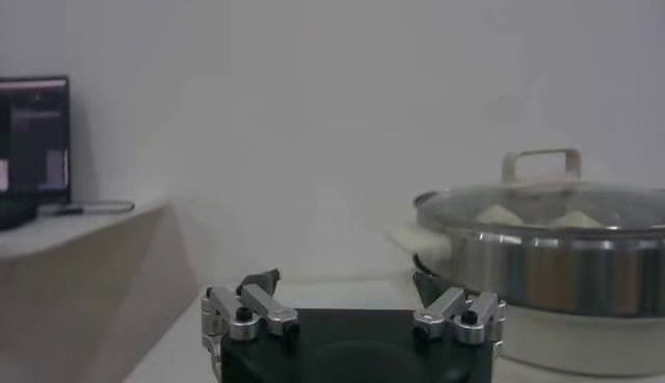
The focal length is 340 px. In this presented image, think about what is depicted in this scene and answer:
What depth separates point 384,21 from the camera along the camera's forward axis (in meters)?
0.693

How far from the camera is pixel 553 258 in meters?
0.273

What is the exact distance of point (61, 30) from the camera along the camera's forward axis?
687 millimetres

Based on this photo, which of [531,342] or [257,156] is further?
[257,156]

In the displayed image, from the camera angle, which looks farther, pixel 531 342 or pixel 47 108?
pixel 47 108

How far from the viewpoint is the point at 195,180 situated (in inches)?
28.43

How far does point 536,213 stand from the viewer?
491mm

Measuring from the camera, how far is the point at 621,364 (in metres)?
0.276

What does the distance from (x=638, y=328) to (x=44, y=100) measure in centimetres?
96.4

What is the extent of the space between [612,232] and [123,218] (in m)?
0.618

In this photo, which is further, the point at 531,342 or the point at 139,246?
the point at 139,246

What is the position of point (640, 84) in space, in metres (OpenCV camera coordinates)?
(0.631, -0.229, 0.696)

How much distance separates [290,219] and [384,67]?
0.373 m

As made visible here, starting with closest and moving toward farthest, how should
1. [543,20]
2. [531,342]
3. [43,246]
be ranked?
[531,342] < [43,246] < [543,20]

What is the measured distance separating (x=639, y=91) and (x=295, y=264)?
0.800m

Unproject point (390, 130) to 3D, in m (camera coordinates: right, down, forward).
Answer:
(0.121, -0.140, 0.722)

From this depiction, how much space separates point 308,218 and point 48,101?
572 millimetres

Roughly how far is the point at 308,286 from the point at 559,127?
621 millimetres

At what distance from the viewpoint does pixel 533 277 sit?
0.925ft

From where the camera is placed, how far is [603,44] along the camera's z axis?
0.683 meters

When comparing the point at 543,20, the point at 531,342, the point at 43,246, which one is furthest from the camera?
the point at 543,20

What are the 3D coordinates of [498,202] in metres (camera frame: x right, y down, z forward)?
(0.247, 0.008, 0.510)

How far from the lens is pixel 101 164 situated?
71.5 cm
